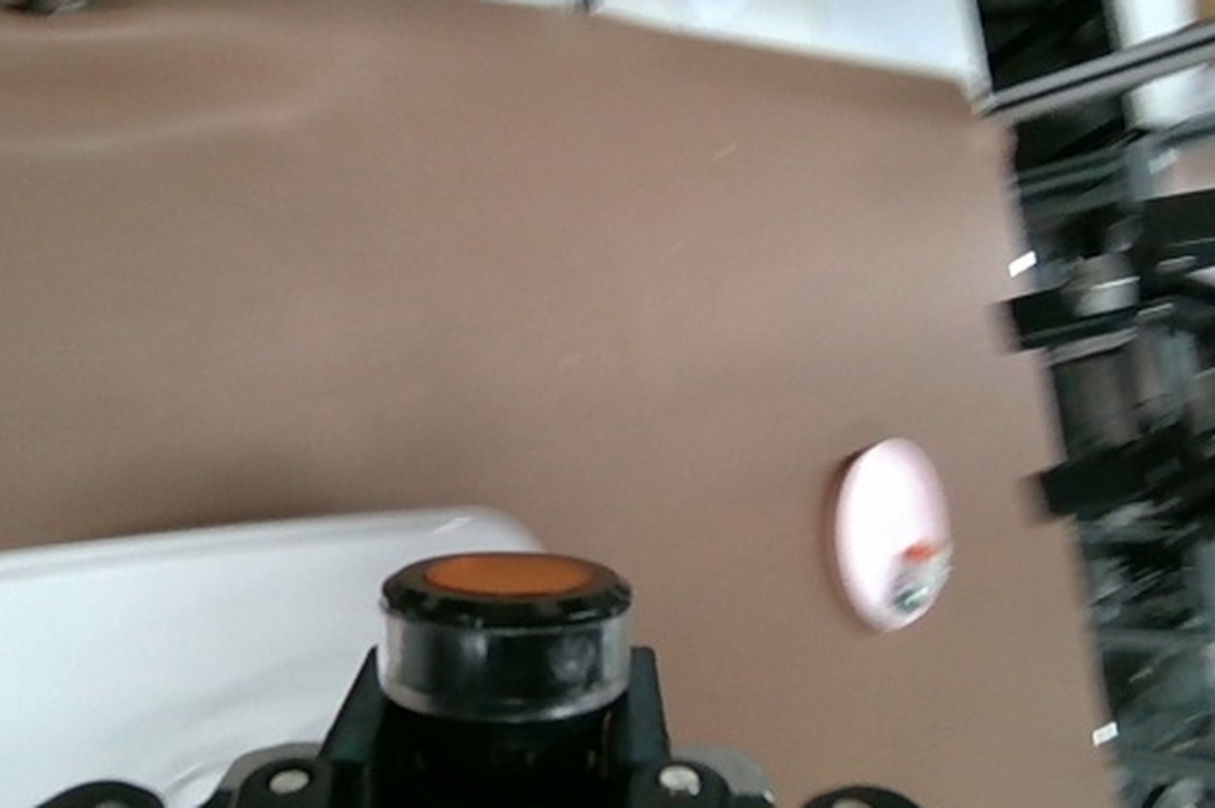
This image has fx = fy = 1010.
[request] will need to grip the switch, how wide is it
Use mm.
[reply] 32 mm.
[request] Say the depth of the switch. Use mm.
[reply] 124 mm.
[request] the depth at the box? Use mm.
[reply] 365 mm.
